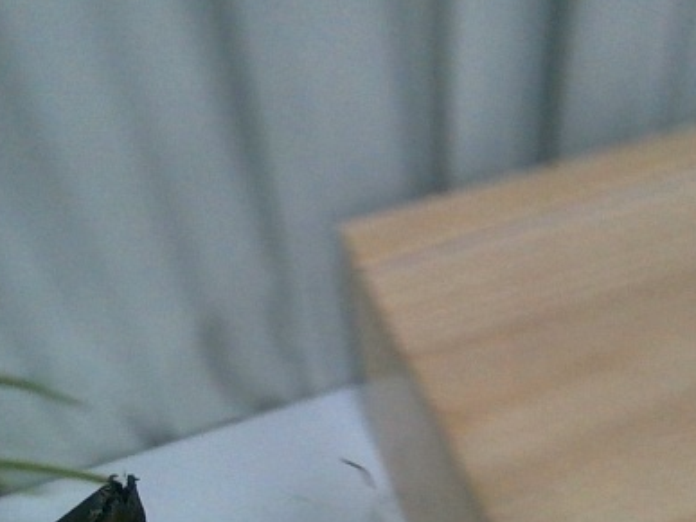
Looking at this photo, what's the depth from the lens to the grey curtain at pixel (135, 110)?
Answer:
roughly 16.0 in
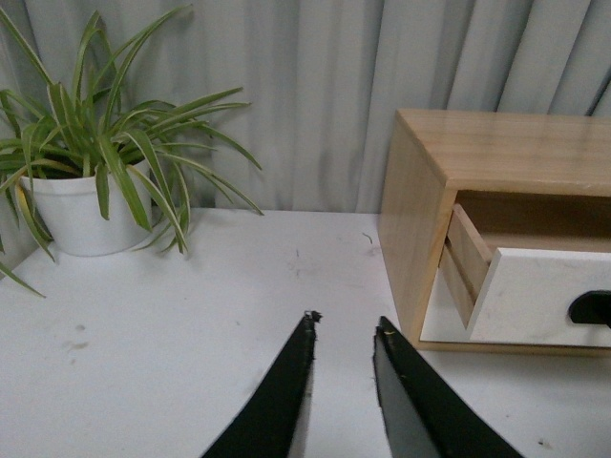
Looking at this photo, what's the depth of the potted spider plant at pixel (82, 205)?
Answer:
roughly 19.6 in
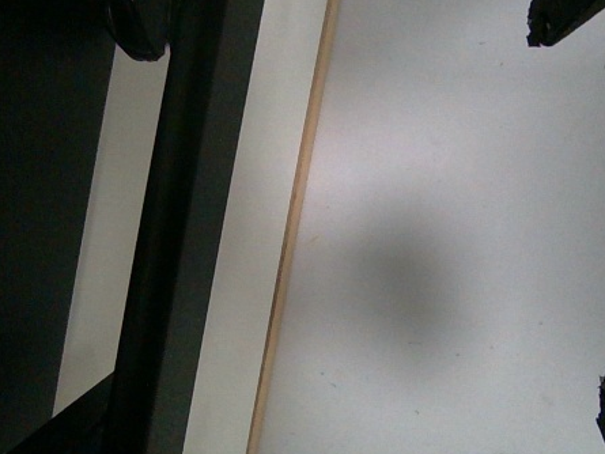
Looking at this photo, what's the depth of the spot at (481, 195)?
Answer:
roughly 8.3 in
